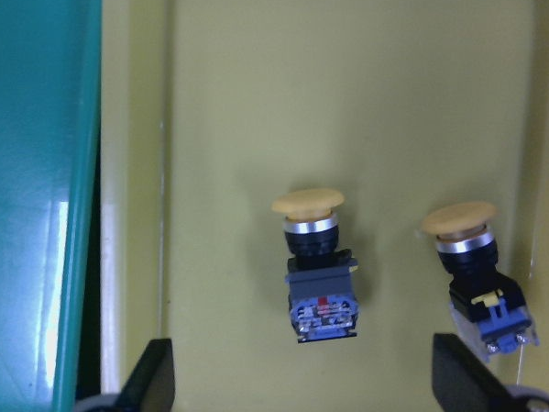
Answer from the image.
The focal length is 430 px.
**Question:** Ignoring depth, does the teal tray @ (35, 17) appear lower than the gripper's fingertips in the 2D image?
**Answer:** no

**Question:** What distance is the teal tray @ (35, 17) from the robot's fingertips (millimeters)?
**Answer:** 231 millimetres

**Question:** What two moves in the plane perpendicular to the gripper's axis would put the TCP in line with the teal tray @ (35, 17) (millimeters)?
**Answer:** left: 147 millimetres and up: 148 millimetres

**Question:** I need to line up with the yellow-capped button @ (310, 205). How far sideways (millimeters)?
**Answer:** right: 9 millimetres

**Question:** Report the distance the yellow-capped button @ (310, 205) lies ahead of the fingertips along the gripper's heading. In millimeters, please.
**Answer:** 64 millimetres

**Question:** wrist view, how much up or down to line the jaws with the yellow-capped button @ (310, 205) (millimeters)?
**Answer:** up: 44 millimetres

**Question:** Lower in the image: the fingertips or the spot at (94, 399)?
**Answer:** the spot at (94, 399)

